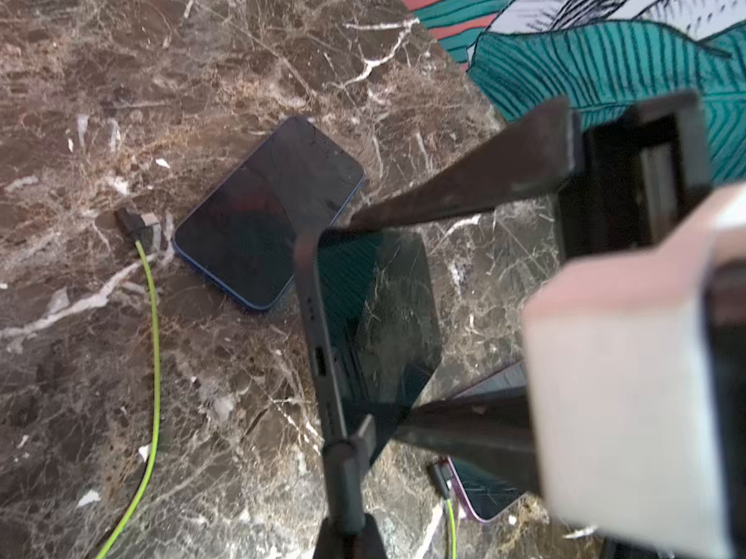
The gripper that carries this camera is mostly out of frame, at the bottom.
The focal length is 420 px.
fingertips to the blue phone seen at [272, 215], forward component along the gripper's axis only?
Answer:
~0.207 m
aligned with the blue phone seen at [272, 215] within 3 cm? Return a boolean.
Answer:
False
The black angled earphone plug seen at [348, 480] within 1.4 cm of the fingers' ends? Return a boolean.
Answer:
False
